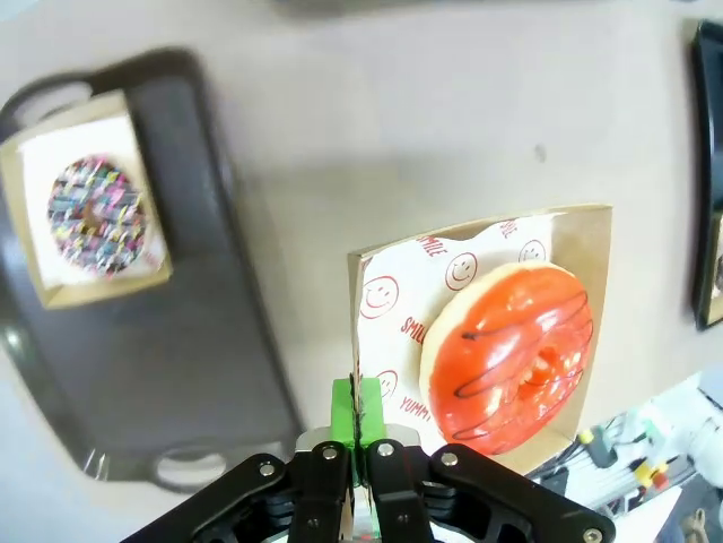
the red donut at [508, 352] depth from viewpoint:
15.0 cm.
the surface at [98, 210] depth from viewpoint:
24.5 cm.
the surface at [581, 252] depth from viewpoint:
17.2 cm.
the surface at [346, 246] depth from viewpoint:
32.7 cm.
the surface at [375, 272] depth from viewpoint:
14.6 cm.
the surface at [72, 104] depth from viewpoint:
25.3 cm.
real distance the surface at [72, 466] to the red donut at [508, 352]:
51.3 cm.
